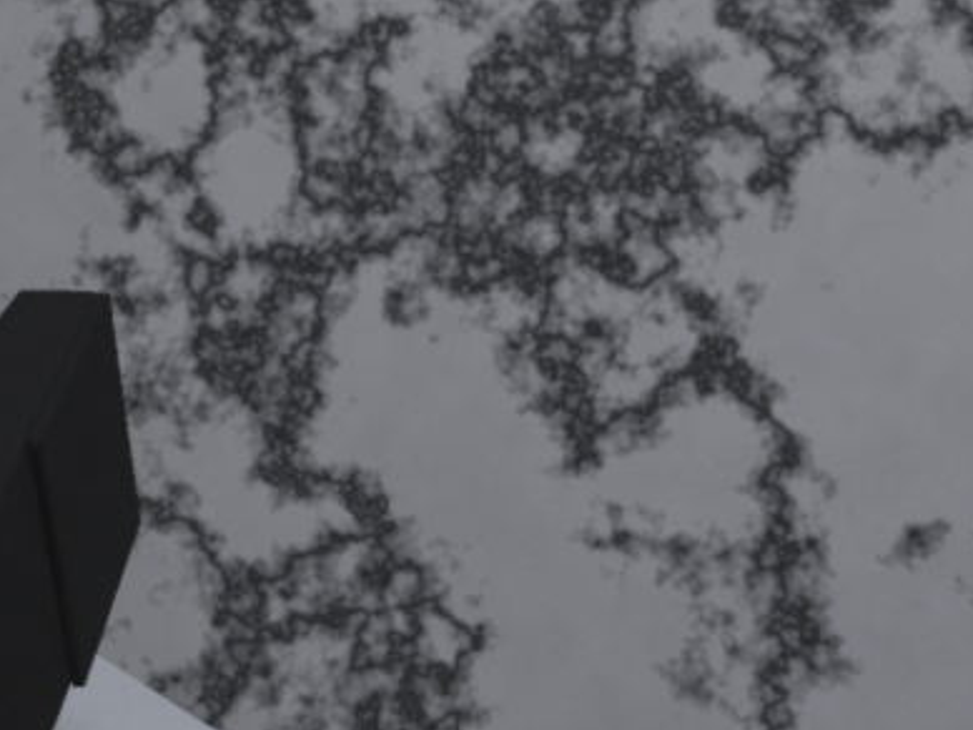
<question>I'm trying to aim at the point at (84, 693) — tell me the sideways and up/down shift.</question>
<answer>Translate 0.050 m to the left and 0.044 m down.</answer>
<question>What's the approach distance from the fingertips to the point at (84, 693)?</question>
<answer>The point at (84, 693): 0.012 m.</answer>
